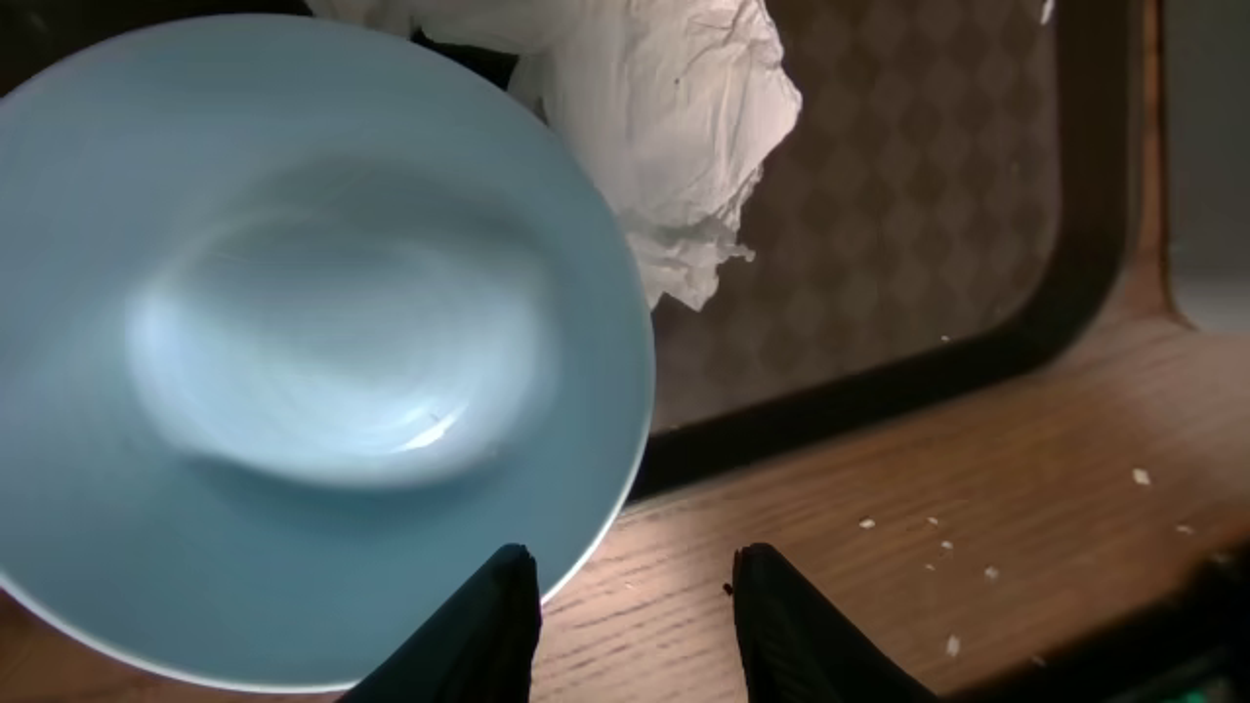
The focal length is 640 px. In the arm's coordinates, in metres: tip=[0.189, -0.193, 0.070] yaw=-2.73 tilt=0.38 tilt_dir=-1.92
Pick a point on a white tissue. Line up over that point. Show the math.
White tissue: at (649, 77)
Going straight down, the gripper lands at: (568, 465)
Offset right in the image: about 0.017 m
Offset up in the image: about 0.082 m
Image right, in the arm's axes = (cos(yaw), sin(yaw)) = (cos(-2.73), sin(-2.73)) = (-0.916, -0.400)
Image up, in the arm's axes = (-sin(yaw), cos(yaw)) = (0.400, -0.916)
Move = offset right * image right + offset up * image up = 0.017 * (-0.916, -0.400) + 0.082 * (0.400, -0.916) = (0.017, -0.082) m
New position = tip + move = (0.189, -0.193) + (0.017, -0.082) = (0.206, -0.275) m
Distance to move = sqrt(0.017^2 + (-0.082)^2) = 0.084 m
Lined up to begin with (within 0.02 m)? 0.084 >= 0.02, so no
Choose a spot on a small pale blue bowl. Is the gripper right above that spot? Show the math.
Small pale blue bowl: at (327, 368)
Going straight down, the gripper lands at: (568, 465)
Offset right in the image: about -0.053 m
Offset up in the image: about 0.019 m
Image right, in the arm's axes = (cos(yaw), sin(yaw)) = (cos(-2.73), sin(-2.73)) = (-0.916, -0.400)
Image up, in the arm's axes = (-sin(yaw), cos(yaw)) = (0.400, -0.916)
Move = offset right * image right + offset up * image up = -0.053 * (-0.916, -0.400) + 0.019 * (0.400, -0.916) = (0.056, 0.004) m
New position = tip + move = (0.189, -0.193) + (0.056, 0.004) = (0.245, -0.189) m
Distance to move = sqrt(0.056^2 + 0.004^2) = 0.056 m
Lined up (within 0.02 m)? 0.056 >= 0.02, so no
